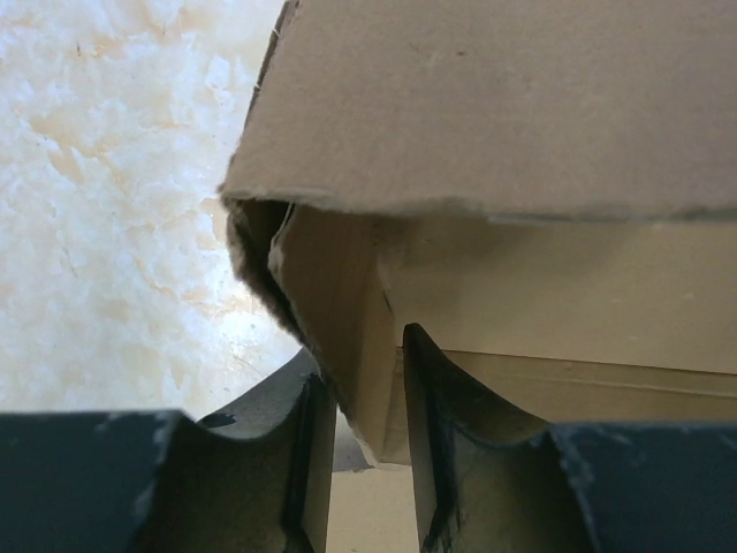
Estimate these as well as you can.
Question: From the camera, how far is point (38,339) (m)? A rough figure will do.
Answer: Roughly 0.29 m from the viewpoint.

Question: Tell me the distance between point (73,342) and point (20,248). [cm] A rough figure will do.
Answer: Close to 7 cm.

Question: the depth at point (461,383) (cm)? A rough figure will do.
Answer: Around 9 cm.

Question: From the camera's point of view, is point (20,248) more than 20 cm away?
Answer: yes

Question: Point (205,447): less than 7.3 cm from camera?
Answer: yes

